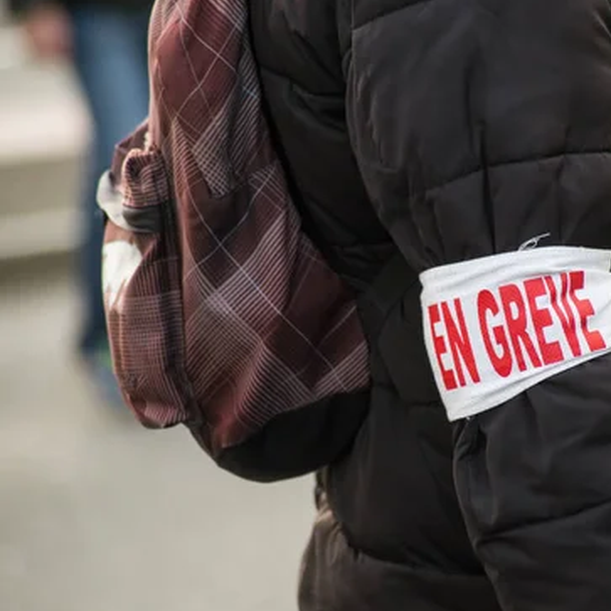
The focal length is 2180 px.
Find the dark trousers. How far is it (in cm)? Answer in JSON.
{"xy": [111, 122], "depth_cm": 493.4}
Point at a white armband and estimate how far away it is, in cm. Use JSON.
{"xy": [517, 322], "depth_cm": 186.2}
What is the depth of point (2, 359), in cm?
591.2
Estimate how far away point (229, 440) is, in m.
2.172
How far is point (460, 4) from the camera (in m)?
1.847
